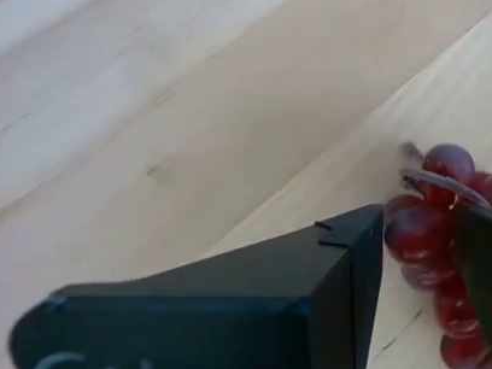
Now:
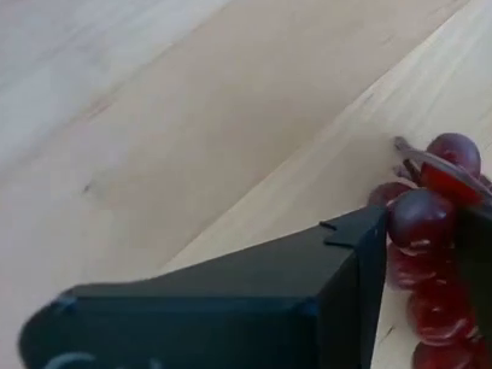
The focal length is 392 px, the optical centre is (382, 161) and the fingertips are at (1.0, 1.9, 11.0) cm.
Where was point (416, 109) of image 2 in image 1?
[442, 112]
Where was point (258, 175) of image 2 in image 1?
[291, 171]
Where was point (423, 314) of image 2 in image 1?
[447, 308]
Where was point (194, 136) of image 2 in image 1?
[240, 131]
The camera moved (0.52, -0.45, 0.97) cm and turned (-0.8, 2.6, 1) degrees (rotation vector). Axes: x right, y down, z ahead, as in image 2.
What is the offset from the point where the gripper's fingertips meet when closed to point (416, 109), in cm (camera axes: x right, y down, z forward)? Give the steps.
Same point in image 1: (442, 112)
Lens distortion: small
Corrected for the turn = (442, 112) rotated by (0.8, -2.6, -1) degrees = (423, 106)
Disparity in x = 423 − 416 = 7 px, too small to triangulate
Depth ≈ 14.6 cm
Right of the camera = (x − centre x) × depth ÷ focal length = (416 − 382) × 14.6 ÷ 392 = 1.3 cm
Down from the camera = (y − centre y) × depth ÷ focal length = (109 − 161) × 14.6 ÷ 392 = -1.9 cm
From the fingertips = (right, down, depth) − fingertips = (1.3, -1.9, 14.6) − (1.0, 1.9, 11.0) = (0.3, -3.8, 3.6) cm
Is that point where the fingertips would close? no
